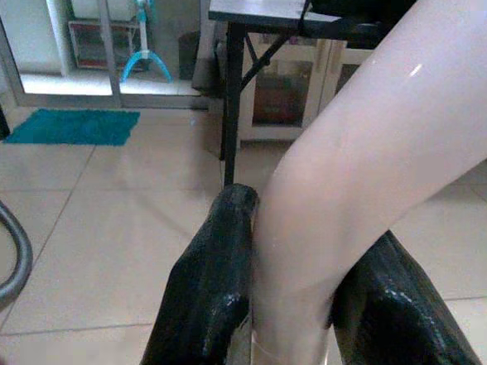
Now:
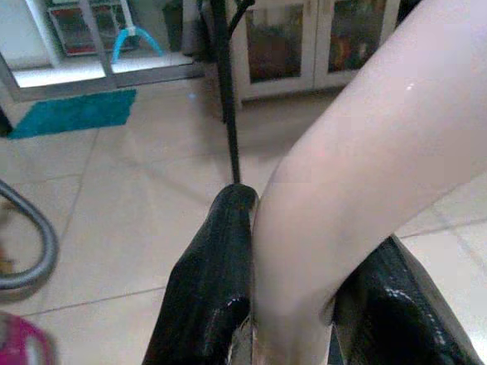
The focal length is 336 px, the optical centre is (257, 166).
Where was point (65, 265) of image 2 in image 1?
[36, 286]
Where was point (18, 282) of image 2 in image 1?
out of view
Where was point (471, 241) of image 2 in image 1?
hidden
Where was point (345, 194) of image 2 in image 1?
moved
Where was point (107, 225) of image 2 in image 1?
[87, 249]
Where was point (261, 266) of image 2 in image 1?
moved
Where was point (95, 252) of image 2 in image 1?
[70, 276]
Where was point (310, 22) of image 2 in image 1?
[317, 79]
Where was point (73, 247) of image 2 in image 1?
[48, 268]
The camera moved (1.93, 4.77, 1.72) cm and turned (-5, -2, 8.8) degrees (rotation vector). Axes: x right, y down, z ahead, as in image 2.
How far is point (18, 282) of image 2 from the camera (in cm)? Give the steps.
In image 1: out of view, so can't triangulate
Depth ~ 74.4 cm
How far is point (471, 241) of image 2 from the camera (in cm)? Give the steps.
In image 1: hidden, so can't triangulate
Depth ~ 83.1 cm
